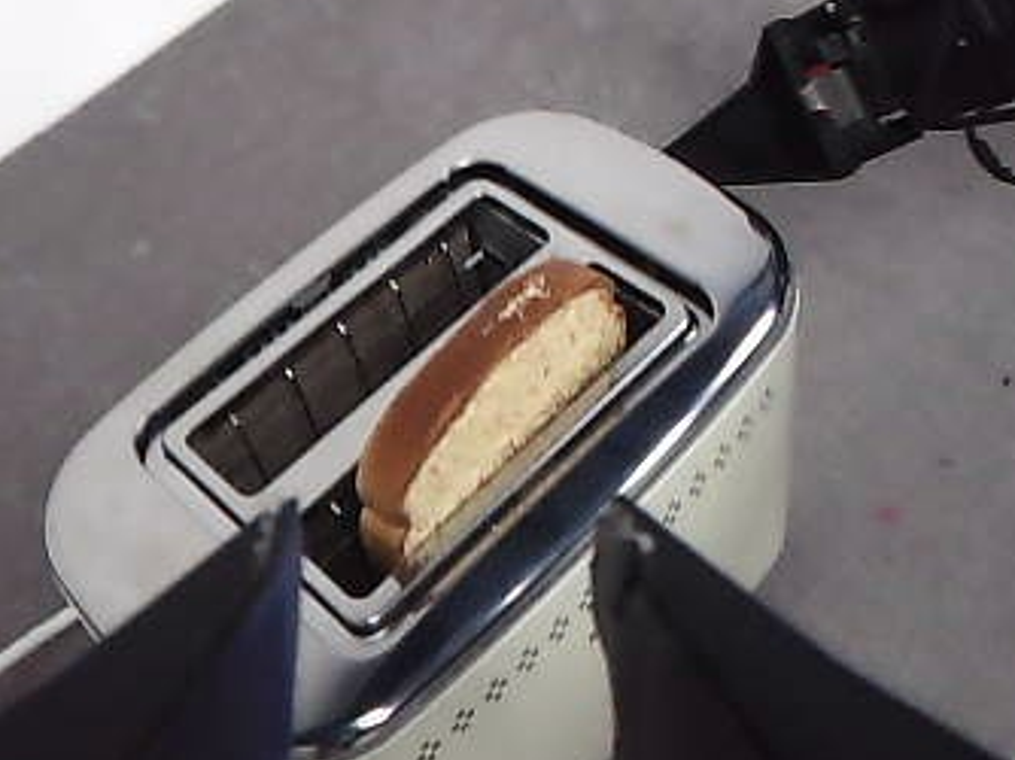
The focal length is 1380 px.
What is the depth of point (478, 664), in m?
0.398
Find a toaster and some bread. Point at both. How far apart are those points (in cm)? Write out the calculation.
Toaster: pixel (451, 697), depth ≈ 39.6 cm
Bread: pixel (545, 326), depth ≈ 42.4 cm
Offset in the image plane ≈ 10.9 cm
Depth offset = 42.4 − 39.6 = 2.8 cm
Distance = √(offset in the image plane² + depth offset²) = √(10.9² + 2.8²) = 11.3 cm
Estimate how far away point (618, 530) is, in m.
0.121
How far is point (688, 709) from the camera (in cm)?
10.0
